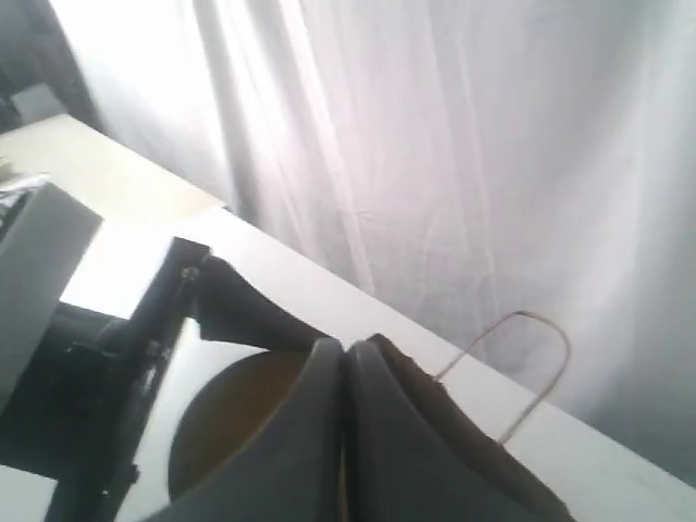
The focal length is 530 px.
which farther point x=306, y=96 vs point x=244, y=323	Point x=306, y=96.
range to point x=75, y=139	81.1 inches.
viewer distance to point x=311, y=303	36.6 inches.
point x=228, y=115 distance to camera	52.2 inches.
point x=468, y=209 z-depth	30.9 inches.
